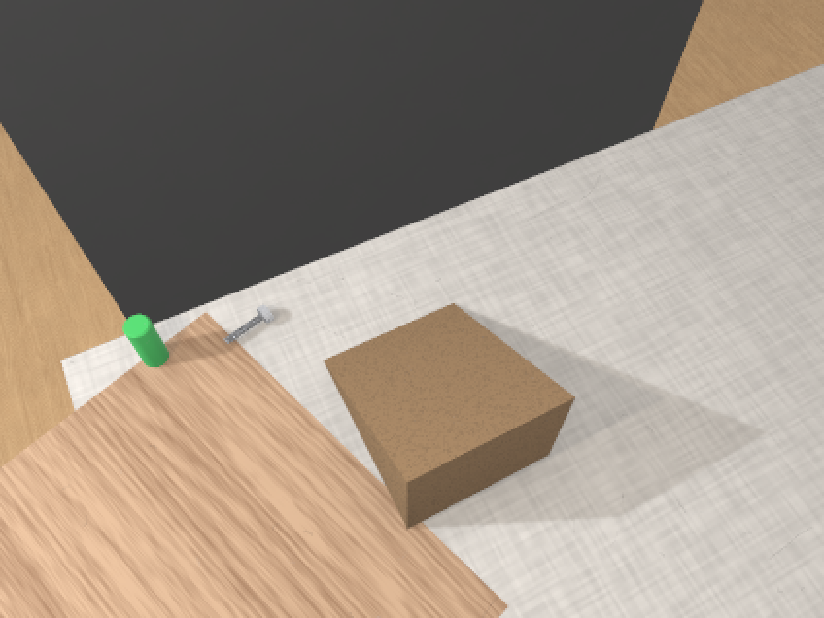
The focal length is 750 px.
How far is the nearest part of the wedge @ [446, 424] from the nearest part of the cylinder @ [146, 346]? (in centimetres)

11.6

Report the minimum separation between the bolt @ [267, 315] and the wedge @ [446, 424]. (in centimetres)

5.2

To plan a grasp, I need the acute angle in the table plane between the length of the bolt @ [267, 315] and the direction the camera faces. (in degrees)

48

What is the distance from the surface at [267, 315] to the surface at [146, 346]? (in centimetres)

8.9

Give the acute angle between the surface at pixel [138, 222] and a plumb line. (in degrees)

0

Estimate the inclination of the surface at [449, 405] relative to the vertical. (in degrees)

55

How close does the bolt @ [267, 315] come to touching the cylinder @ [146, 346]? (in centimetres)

4.2

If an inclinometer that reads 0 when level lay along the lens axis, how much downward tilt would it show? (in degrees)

59

